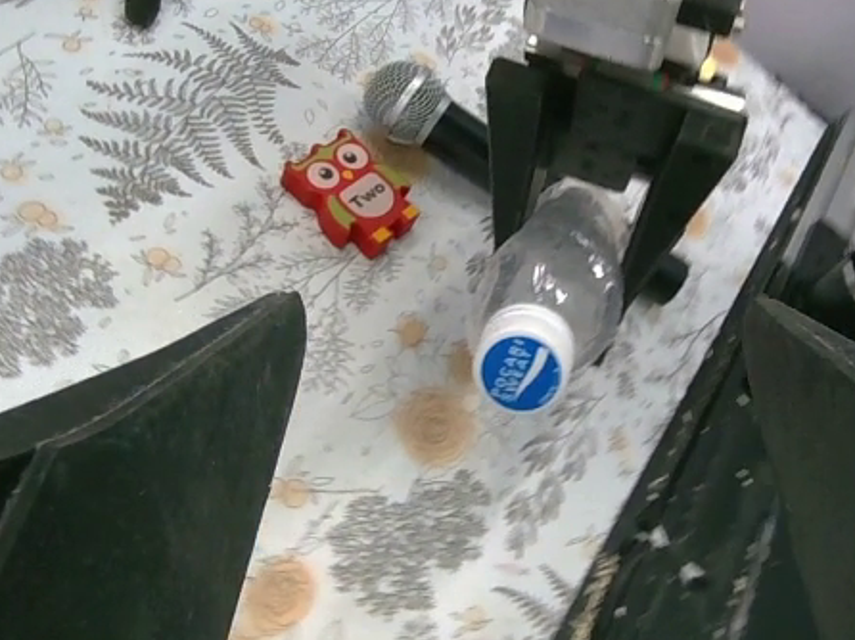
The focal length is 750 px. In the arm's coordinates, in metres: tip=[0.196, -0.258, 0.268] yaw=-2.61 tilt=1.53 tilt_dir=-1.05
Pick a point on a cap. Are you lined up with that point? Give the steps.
Cap: at (528, 342)
Spot straight below the gripper: (280, 569)
Offset right in the image ≈ 0.032 m
Offset up in the image ≈ 0.032 m
Image right, in the arm's axes = (cos(yaw), sin(yaw)) = (cos(-2.61), sin(-2.61)) = (-0.862, -0.507)
Image up, in the arm's axes = (-sin(yaw), cos(yaw)) = (0.507, -0.862)
Move = offset right × image right + offset up × image up = 0.032 × (-0.862, -0.507) + 0.032 × (0.507, -0.862) = (-0.011, -0.044) m
Target = tip + move = (0.196, -0.258) + (-0.011, -0.044) = (0.185, -0.302) m
Distance to move = √((-0.011)² + (-0.044)²) = 0.045 m
Lined up (within 0.02 m)? 0.045 ≥ 0.02, so no
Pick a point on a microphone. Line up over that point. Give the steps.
Microphone: at (407, 100)
Spot straight below the gripper: (280, 569)
Offset right in the image ≈ 0.012 m
Offset up in the image ≈ 0.245 m
Image right, in the arm's axes = (cos(yaw), sin(yaw)) = (cos(-2.61), sin(-2.61)) = (-0.862, -0.507)
Image up, in the arm's axes = (-sin(yaw), cos(yaw)) = (0.507, -0.862)
Move = offset right × image right + offset up × image up = 0.012 × (-0.862, -0.507) + 0.245 × (0.507, -0.862) = (0.114, -0.217) m
Target = tip + move = (0.196, -0.258) + (0.114, -0.217) = (0.310, -0.475) m
Distance to move = √(0.114² + (-0.217)²) = 0.245 m
Lined up to begin with (within 0.02 m)? 0.245 ≥ 0.02, so no
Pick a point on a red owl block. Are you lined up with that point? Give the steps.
Red owl block: at (357, 196)
Spot straight below the gripper: (280, 569)
Offset right in the image ≈ -0.002 m
Offset up in the image ≈ 0.190 m
Image right, in the arm's axes = (cos(yaw), sin(yaw)) = (cos(-2.61), sin(-2.61)) = (-0.862, -0.507)
Image up, in the arm's axes = (-sin(yaw), cos(yaw)) = (0.507, -0.862)
Move = offset right × image right + offset up × image up = -0.002 × (-0.862, -0.507) + 0.190 × (0.507, -0.862) = (0.098, -0.163) m
Target = tip + move = (0.196, -0.258) + (0.098, -0.163) = (0.294, -0.421) m
Distance to move = √(0.098² + (-0.163)²) = 0.190 m
Lined up (within 0.02 m)? 0.190 ≥ 0.02, so no
